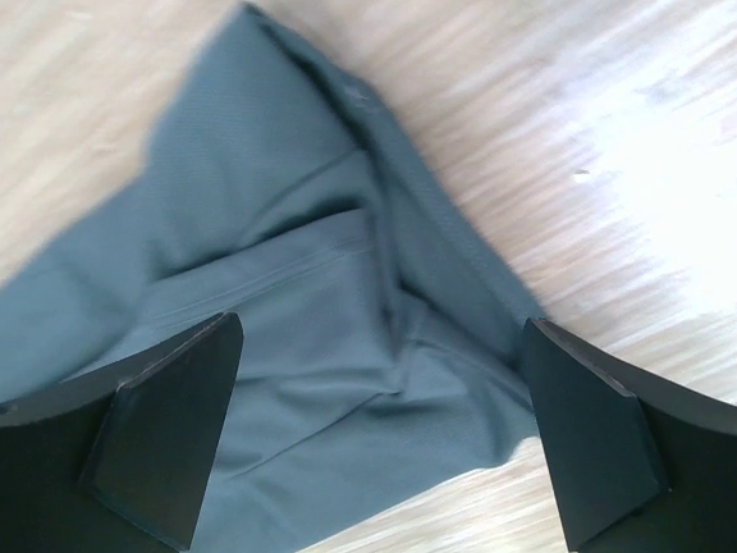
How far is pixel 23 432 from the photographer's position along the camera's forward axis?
64 millimetres

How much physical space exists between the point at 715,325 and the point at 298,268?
180 millimetres

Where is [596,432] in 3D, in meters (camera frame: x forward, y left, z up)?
(0.096, -0.045, -0.030)

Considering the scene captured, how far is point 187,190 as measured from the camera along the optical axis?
0.793 ft

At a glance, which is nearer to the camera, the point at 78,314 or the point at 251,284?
the point at 251,284

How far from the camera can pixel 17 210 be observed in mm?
267

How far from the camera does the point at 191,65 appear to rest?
0.730 feet

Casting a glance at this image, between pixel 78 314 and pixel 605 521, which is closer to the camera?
pixel 605 521

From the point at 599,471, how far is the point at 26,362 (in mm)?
317

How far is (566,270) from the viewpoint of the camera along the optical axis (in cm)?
21.2

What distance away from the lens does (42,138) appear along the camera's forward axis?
25.1 centimetres

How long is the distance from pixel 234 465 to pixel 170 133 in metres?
0.171

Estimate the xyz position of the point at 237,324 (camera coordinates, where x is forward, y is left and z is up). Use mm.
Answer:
(150, 39, -14)

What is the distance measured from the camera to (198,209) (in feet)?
0.799

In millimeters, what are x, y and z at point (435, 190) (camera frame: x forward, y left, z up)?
(213, -29, 37)

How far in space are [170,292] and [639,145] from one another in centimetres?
21.6

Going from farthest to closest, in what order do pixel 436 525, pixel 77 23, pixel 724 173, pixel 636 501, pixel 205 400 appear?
1. pixel 436 525
2. pixel 77 23
3. pixel 724 173
4. pixel 205 400
5. pixel 636 501

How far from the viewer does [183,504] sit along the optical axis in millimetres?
113

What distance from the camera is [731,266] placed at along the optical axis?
196 mm

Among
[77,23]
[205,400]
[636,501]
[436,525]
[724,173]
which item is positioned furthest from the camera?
[436,525]

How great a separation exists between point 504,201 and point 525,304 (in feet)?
0.151

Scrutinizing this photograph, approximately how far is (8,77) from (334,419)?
0.231 metres

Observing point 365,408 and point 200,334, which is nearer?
point 200,334
